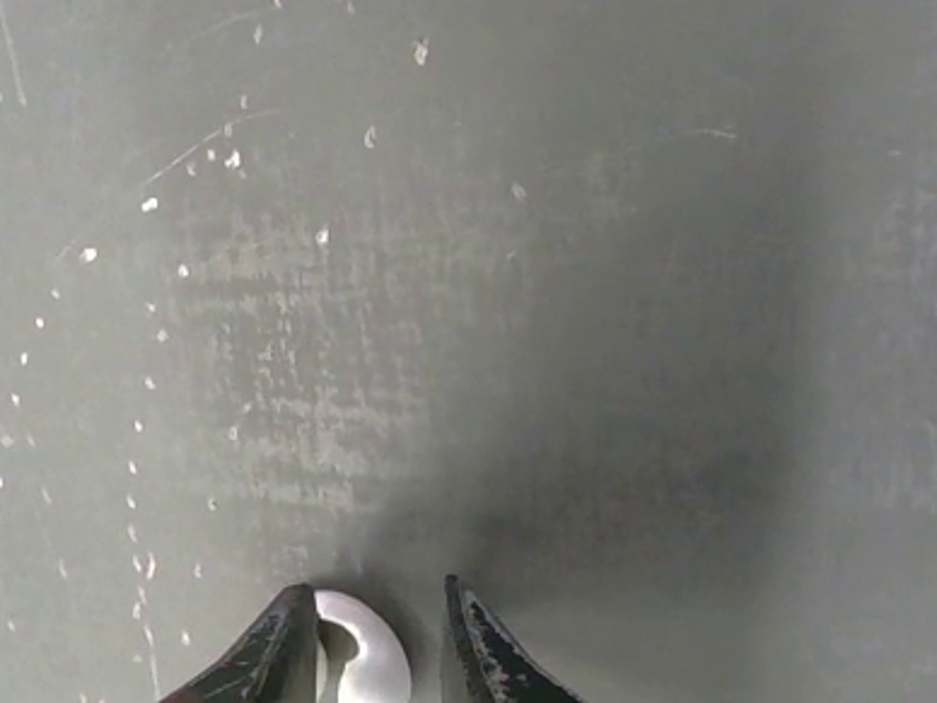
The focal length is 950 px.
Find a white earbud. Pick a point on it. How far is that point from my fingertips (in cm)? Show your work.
Where the fingertips would meet: pixel (379, 605), depth ≈ 14.9 cm
White earbud: pixel (373, 684), depth ≈ 15.7 cm
Ahead = object depth - fingertip depth = 15.7 - 14.9 = 0.8 cm
Right of the fingertips ≈ -0.1 cm
Down from the fingertips ≈ 1.4 cm
Total distance = √(ahead² + right² + down²) = √(0.8² + (-0.1)² + 1.4²) = 1.6 cm
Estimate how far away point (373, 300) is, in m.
0.139
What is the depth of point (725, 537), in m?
0.131
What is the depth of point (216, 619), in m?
0.174
